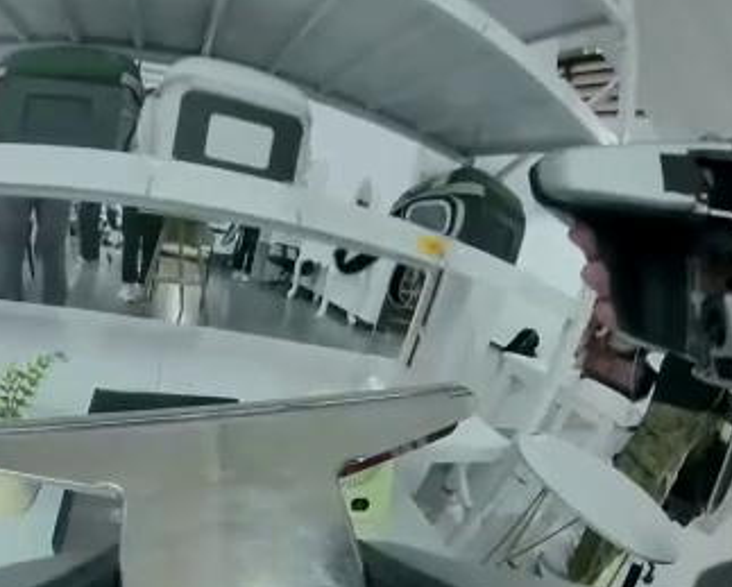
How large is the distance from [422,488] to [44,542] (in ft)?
5.65

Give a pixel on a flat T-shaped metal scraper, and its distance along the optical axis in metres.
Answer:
(243, 495), 0.082 metres

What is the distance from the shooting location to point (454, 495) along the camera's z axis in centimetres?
149.2

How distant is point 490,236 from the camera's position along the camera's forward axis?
1.00m

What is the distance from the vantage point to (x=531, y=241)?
507.7 cm

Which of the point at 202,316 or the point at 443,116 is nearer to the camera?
the point at 443,116

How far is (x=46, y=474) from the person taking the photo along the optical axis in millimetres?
61

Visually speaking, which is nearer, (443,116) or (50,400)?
(50,400)

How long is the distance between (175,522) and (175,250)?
2970 millimetres

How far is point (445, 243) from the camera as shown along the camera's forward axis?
0.63 m

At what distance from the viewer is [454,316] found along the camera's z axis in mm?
1388

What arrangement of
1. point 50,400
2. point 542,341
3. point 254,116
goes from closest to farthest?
1. point 50,400
2. point 254,116
3. point 542,341

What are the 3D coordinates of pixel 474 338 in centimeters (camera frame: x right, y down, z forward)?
(43.9, 16.9, 143.3)

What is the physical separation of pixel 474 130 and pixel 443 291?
0.59 metres

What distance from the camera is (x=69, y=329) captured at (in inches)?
25.31

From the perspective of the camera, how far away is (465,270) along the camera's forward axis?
66.1 cm

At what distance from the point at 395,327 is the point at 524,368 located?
2.52m

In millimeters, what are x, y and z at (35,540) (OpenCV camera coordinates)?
(-295, 225, 159)
